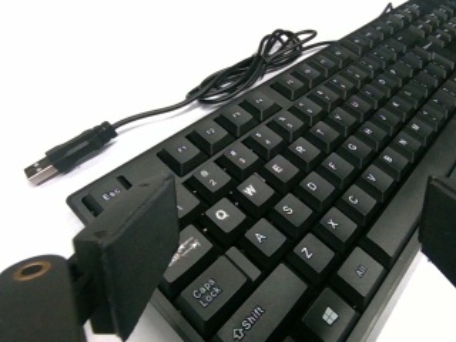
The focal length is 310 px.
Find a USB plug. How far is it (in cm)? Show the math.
Pixel: (69, 153)
Edge pixels: (65, 143), (76, 164)
Size in pixels = √((76 - 65)² + (164 - 143)²) = 24 px
Actual size ≈ 1.2 cm
Depth = focal length × actual size / size in pixels = 310 × 1.2 / 24 = 15.5 cm
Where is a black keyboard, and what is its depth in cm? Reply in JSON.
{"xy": [302, 167], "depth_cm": 15.9}
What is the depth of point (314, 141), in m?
0.172
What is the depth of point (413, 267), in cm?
14.8
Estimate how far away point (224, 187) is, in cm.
14.2
